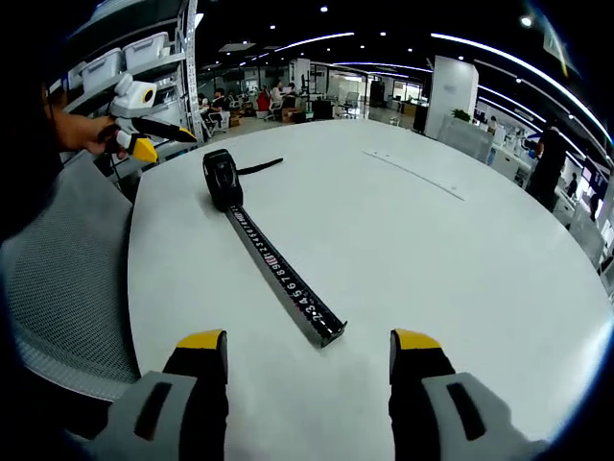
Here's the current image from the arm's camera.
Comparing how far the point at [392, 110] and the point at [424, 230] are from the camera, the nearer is the point at [424, 230].
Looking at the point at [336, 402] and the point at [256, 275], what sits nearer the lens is the point at [336, 402].
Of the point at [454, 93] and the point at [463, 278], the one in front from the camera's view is the point at [463, 278].
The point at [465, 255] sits 22.4 centimetres from the camera.
